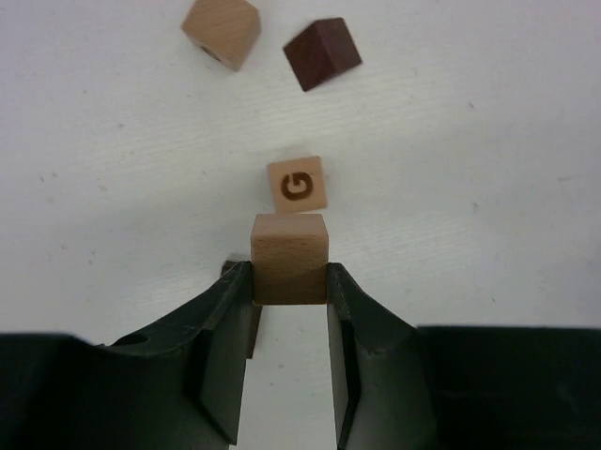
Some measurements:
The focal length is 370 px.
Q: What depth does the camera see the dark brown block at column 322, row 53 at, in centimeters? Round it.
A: around 21 cm
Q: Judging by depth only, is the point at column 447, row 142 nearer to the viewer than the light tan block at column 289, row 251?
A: no
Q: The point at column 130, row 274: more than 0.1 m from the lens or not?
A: yes
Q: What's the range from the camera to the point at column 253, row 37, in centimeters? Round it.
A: around 21 cm
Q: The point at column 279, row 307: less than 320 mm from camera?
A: yes
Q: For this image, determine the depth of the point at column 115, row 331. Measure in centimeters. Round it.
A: around 25 cm
